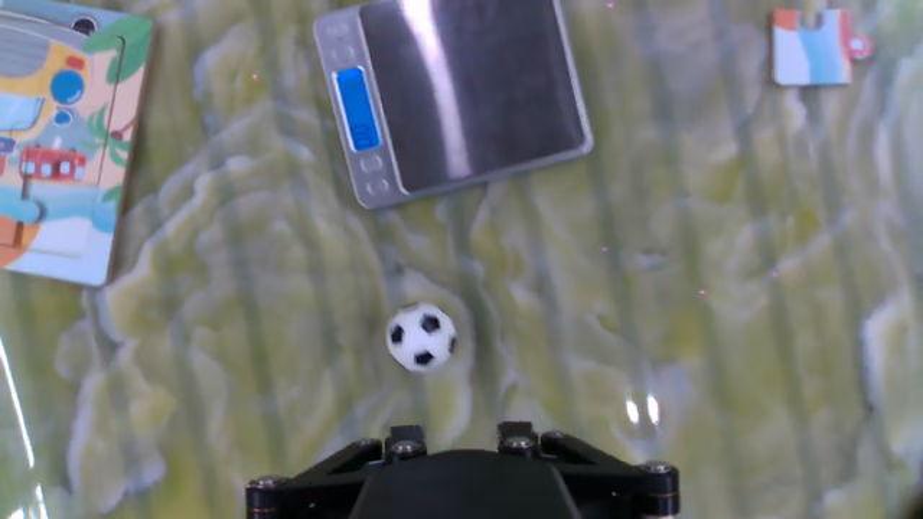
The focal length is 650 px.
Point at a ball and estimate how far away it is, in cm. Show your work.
Position in the image: (421, 326)
Edges: (396, 312), (445, 361)
Size in the image = sqrt((445 - 396)^2 + (361 - 312)^2) = 69 px
Actual size: about 3.5 cm
Distance from the camera = focal length * actual size / size in the image = 650 * 3.5 / 69 = 33.0 cm
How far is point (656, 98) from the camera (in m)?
0.35
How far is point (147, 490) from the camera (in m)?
0.36
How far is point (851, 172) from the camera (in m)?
0.35
